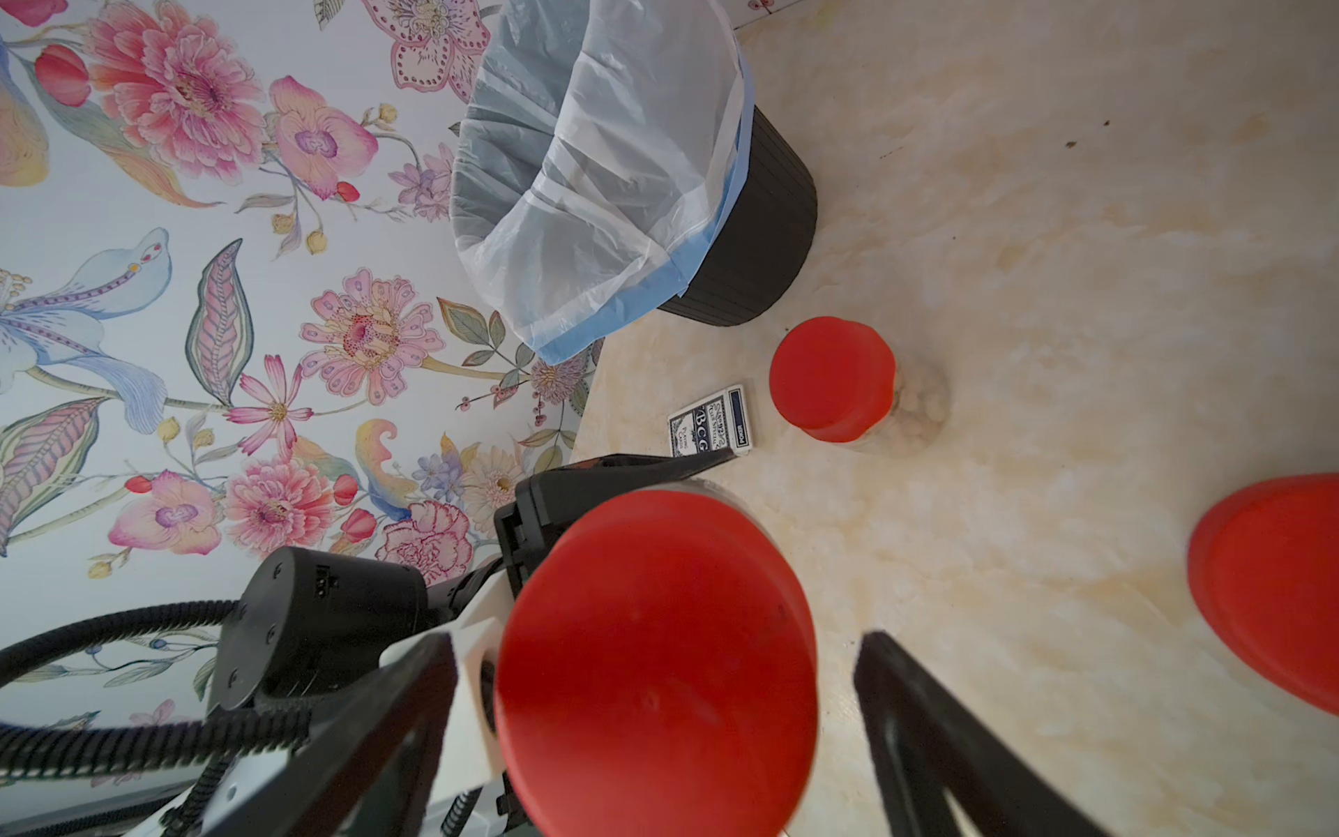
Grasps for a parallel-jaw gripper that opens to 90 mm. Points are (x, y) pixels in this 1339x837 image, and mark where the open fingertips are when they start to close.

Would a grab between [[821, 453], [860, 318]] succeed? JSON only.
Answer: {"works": true}

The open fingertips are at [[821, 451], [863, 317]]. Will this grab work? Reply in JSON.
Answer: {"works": true}

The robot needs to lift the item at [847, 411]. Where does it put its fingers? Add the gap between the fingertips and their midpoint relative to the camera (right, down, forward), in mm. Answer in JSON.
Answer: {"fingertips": [[812, 451], [874, 311]], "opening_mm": 90, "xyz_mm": [120, -11, 297]}

